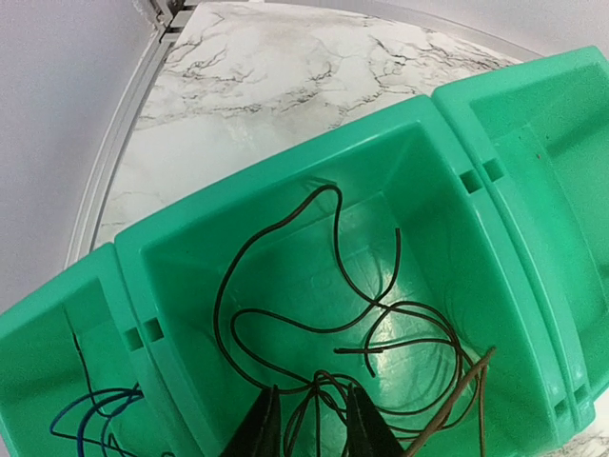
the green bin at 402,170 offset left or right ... 3.8 centimeters right
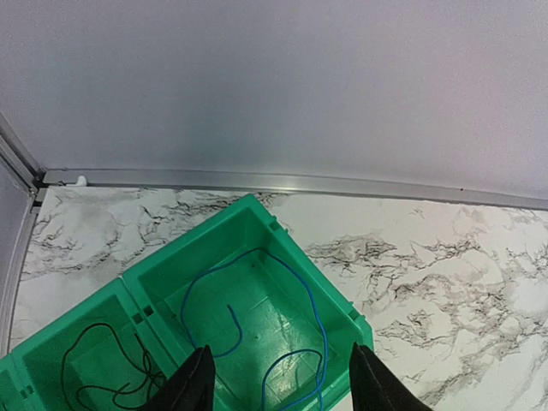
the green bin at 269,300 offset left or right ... 1.1 centimeters left
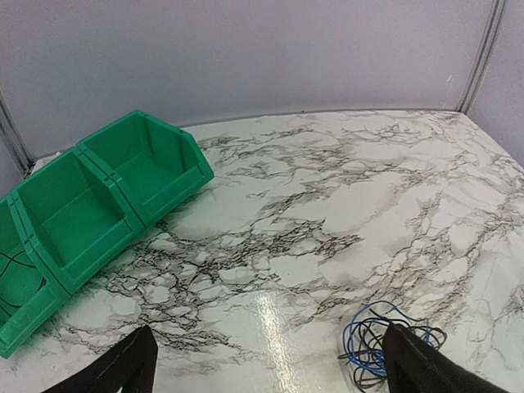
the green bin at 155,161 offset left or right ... 18.6 centimeters left
